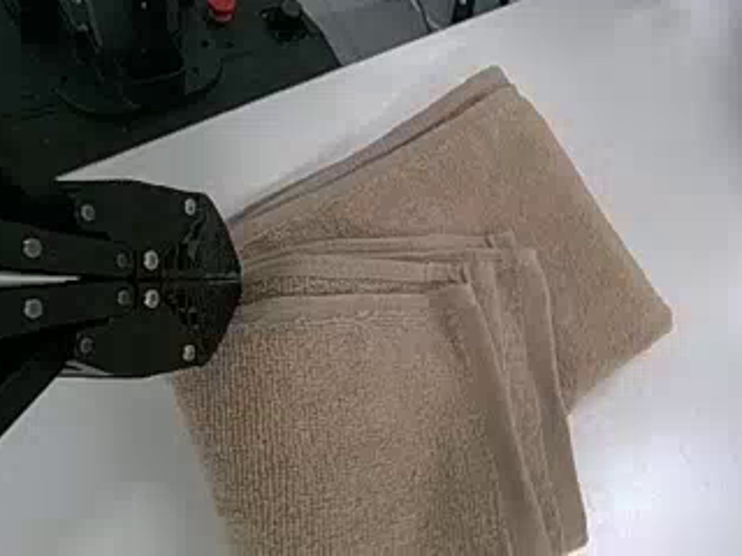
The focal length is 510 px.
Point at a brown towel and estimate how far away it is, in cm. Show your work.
Pixel: (344, 404)
Edges: (195, 440), (510, 418)
Apparent span = √((510 - 195)² + (440 - 418)²) = 316 px
True span ≈ 14.7 cm
Distance from the camera = focal length × true span / apparent span = 510 × 14.7 / 316 = 23.7 cm
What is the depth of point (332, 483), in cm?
21.6
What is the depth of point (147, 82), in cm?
65.4
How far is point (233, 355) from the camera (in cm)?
21.3
